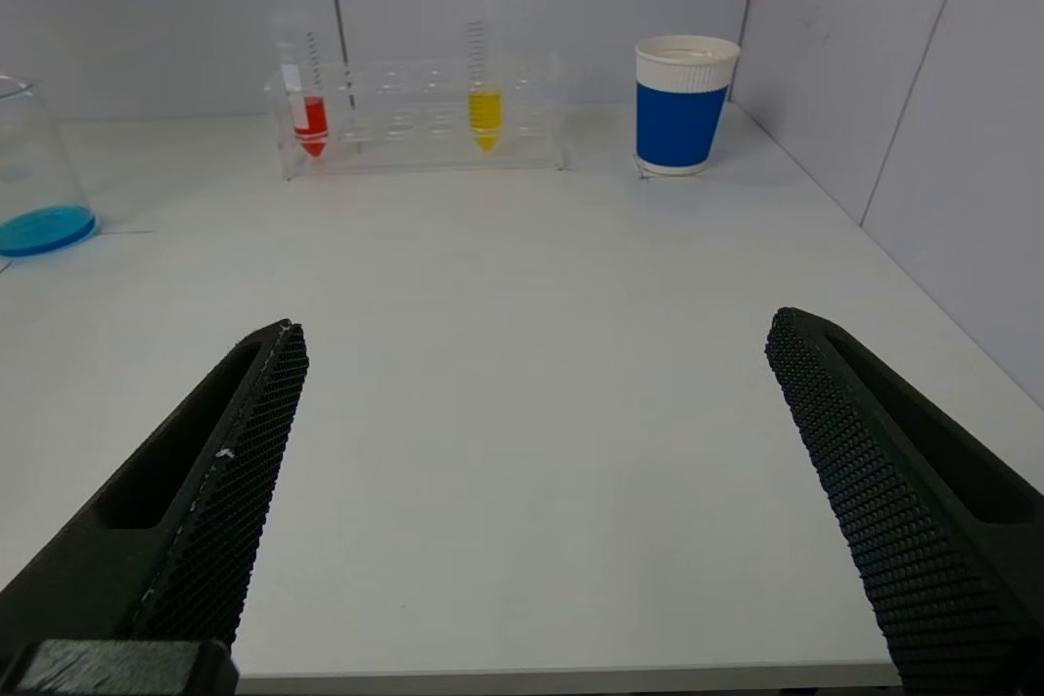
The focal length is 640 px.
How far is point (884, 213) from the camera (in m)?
0.418
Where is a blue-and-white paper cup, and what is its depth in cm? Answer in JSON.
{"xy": [685, 65], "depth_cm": 45.4}
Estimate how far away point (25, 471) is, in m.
0.289
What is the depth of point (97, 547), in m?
0.074
